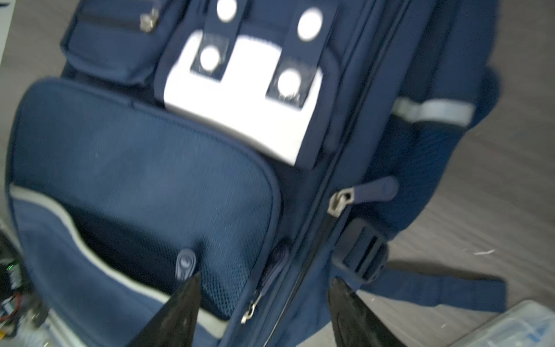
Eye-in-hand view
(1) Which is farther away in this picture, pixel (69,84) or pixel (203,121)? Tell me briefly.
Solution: Pixel (69,84).
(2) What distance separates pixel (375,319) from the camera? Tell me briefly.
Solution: Depth: 6.5 cm.
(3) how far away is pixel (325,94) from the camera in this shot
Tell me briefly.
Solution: 11.6 cm, roughly.
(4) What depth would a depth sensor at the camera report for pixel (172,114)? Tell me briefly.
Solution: Approximately 13.3 cm.
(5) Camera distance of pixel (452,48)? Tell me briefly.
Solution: Around 13.1 cm.
